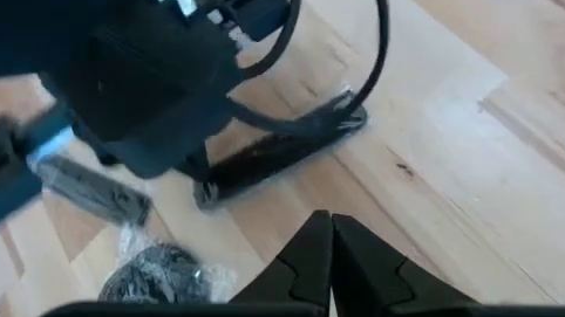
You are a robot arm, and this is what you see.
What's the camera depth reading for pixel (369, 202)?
0.217 m
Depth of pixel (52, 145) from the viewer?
0.198 m
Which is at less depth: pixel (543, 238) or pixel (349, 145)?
Pixel (543, 238)
